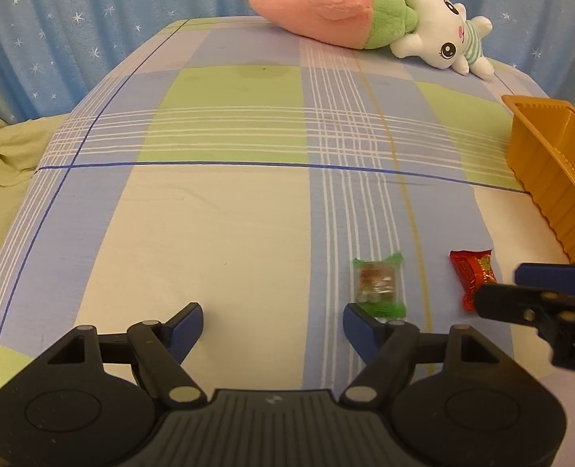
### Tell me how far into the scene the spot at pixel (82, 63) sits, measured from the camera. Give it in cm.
56

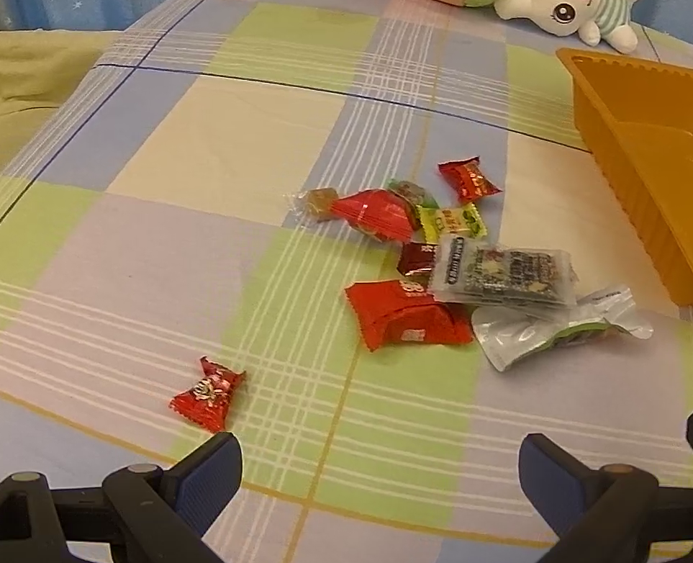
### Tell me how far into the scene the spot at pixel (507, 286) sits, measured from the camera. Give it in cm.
29

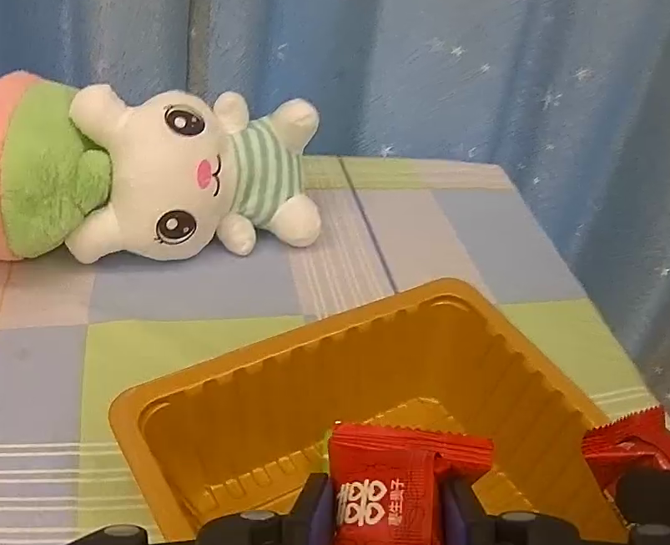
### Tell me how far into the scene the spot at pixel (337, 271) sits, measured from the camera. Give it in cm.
47

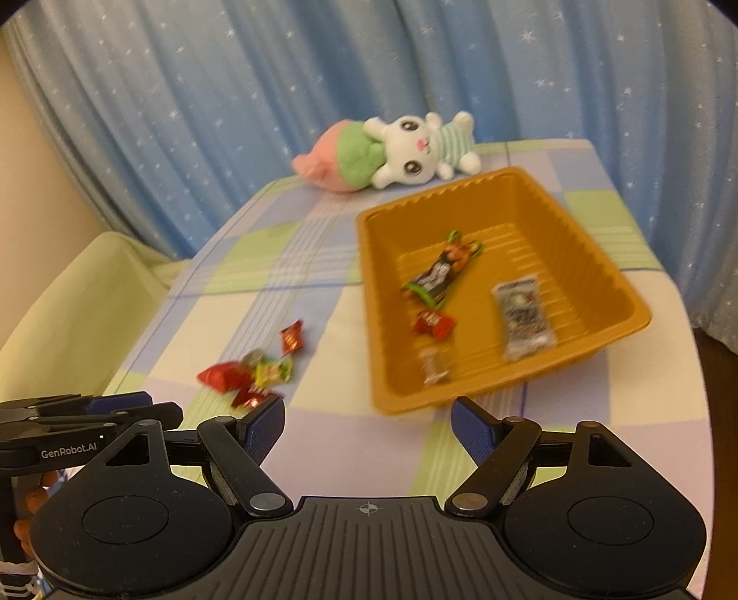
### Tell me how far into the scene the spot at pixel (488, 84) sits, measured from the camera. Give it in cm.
59

